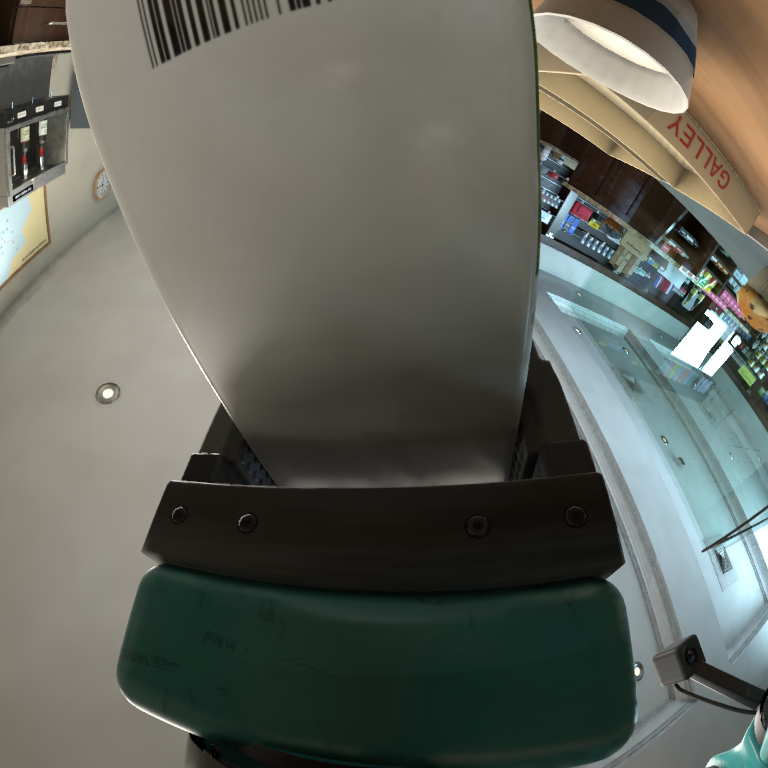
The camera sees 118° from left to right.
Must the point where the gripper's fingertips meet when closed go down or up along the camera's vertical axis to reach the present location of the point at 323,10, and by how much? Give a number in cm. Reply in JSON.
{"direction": "up", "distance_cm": 3.8}

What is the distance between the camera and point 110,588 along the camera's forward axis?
40.86 inches

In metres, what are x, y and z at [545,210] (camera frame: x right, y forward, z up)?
(2.603, 5.153, 2.797)

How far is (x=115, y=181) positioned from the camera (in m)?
0.042

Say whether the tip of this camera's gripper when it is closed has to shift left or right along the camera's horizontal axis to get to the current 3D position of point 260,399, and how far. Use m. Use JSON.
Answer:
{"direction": "left", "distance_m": 0.029}

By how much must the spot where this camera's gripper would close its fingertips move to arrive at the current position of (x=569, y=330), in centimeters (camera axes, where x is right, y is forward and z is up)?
(238.3, 420.8, 68.3)

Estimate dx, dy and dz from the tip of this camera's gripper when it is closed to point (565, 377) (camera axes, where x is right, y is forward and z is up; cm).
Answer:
(187.7, 340.5, 6.2)

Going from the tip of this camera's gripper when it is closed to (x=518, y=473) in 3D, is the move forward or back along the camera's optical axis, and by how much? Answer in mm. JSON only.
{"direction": "back", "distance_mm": 45}

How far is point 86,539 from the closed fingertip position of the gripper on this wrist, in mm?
1732

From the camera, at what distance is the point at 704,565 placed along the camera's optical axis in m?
2.429

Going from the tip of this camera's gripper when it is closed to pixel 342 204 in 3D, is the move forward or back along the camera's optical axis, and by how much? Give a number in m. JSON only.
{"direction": "back", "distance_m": 0.085}

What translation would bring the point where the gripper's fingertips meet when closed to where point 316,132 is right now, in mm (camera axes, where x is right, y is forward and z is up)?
(-12, -92, 26)

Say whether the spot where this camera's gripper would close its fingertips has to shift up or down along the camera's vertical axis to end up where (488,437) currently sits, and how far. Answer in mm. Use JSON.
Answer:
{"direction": "down", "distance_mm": 17}

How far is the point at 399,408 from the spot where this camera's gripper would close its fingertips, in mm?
58

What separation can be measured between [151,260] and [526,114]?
0.062m

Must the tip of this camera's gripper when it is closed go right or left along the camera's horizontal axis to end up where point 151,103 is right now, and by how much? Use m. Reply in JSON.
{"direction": "left", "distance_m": 0.036}

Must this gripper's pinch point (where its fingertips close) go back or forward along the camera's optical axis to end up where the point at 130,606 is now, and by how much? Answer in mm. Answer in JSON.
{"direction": "forward", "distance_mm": 899}

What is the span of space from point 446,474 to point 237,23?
9.8 centimetres

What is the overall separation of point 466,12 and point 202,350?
0.070 meters

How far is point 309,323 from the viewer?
0.060 metres
